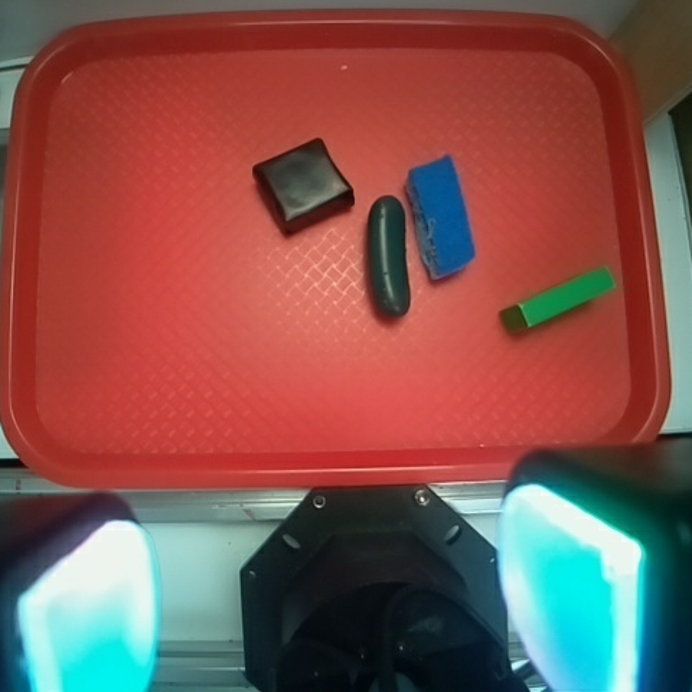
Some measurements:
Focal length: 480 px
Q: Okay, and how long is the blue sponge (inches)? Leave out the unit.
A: 2.8
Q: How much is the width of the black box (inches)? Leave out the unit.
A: 1.9
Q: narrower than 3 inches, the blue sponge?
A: Yes
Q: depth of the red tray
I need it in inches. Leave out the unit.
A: 11.5
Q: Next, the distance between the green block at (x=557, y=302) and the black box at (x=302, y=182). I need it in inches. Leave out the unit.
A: 6.6
